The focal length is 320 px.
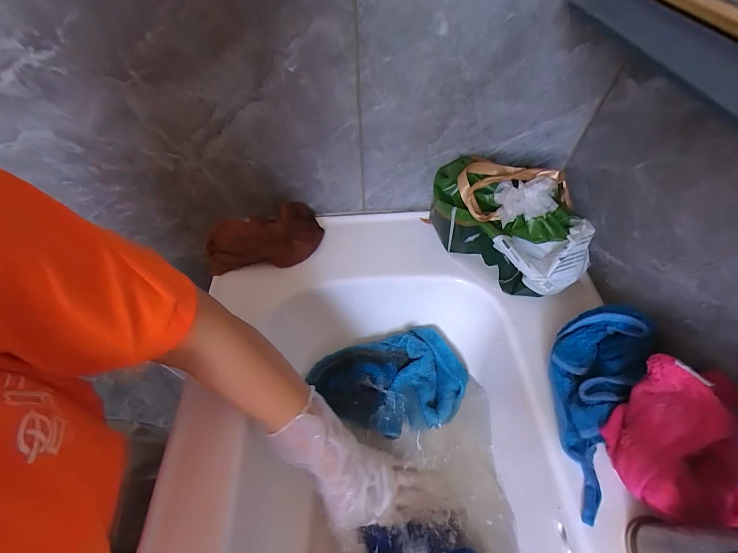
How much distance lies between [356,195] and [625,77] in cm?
32.3

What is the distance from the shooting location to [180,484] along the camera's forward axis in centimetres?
29.7

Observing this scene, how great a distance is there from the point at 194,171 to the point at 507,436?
20.37 inches

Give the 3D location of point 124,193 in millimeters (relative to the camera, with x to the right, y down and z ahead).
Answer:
(-331, -112, 437)

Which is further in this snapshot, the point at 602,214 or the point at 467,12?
the point at 602,214

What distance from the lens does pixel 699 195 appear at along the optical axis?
10.70 inches

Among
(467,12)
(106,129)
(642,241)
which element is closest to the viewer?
(467,12)

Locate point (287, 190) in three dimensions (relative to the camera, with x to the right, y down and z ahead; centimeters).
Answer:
(-11.2, -12.0, 44.8)

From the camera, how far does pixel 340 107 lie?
356mm

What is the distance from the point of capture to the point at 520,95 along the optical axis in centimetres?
35.7

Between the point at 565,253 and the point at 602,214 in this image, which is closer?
the point at 565,253

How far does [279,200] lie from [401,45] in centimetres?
24.5

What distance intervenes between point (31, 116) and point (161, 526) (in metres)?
0.438

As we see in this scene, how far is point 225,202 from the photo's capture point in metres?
0.458

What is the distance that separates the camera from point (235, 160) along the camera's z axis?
0.404 meters

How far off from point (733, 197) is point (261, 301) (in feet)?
1.510

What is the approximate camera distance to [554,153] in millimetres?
416

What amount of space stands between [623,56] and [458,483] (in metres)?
0.499

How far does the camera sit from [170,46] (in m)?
0.309

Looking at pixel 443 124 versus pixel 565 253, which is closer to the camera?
pixel 565 253

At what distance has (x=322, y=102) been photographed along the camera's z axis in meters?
0.353

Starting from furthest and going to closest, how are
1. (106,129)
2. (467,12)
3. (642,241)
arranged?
(106,129) > (642,241) > (467,12)

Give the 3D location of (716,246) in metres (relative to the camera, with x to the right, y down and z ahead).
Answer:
(0.281, -0.024, 0.261)
